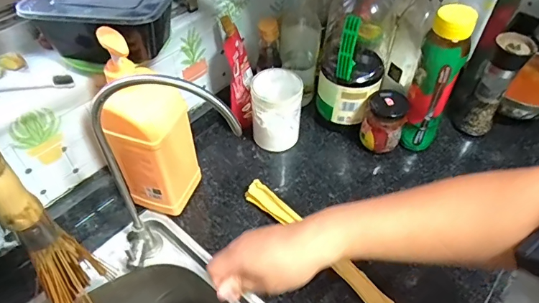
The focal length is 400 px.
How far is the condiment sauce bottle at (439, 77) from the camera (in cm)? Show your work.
Edges: (461, 3), (412, 151)
Physical size ≈ 24.9 cm
Size in the image = √((461 − 412)² + (151 − 3)²) = 156 px
Depth = focal length × physical size ÷ size in the image = 400 × 24.9 ÷ 156 = 63.8 cm
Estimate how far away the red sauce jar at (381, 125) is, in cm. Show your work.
Edges: (392, 89), (376, 153)
Physical size ≈ 11.2 cm
Size in the image = √((392 − 376)² + (153 − 89)²) = 66 px
Depth = focal length × physical size ÷ size in the image = 400 × 11.2 ÷ 66 = 67.9 cm
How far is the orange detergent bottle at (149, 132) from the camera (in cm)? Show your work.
Edges: (115, 30), (152, 210)
Physical size ≈ 25.0 cm
Size in the image = √((152 − 115)² + (210 − 30)²) = 184 px
Depth = focal length × physical size ÷ size in the image = 400 × 25.0 ÷ 184 = 54.3 cm
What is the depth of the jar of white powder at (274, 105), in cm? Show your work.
Edges: (276, 67), (276, 152)
Physical size ≈ 14.6 cm
Size in the image = 152 − 67 = 85 px
Depth = focal length × physical size ÷ size in the image = 400 × 14.6 ÷ 85 = 68.7 cm
